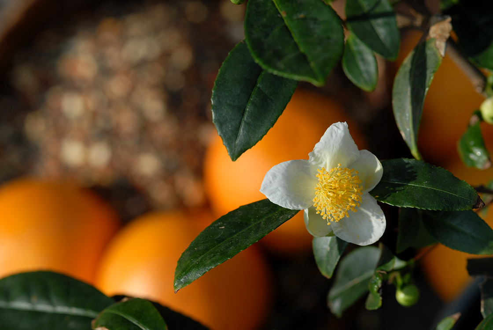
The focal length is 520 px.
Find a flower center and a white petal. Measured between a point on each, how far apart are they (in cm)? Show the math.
Flower center: at (337, 193), depth ≈ 14.2 cm
White petal: at (291, 184), depth ≈ 13.6 cm
Offset in the image plane ≈ 1.3 cm
Depth offset = 14.2 − 13.6 = 0.6 cm
Distance = √(offset in the image plane² + depth offset²) = √(1.3² + 0.6²) = 1.4 cm
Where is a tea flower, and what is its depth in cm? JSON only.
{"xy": [331, 188], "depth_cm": 14.1}
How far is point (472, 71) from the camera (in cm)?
18.4
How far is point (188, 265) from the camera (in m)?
0.134
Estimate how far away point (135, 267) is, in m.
0.253
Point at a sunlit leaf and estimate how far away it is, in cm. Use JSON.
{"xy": [413, 90], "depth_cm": 15.6}
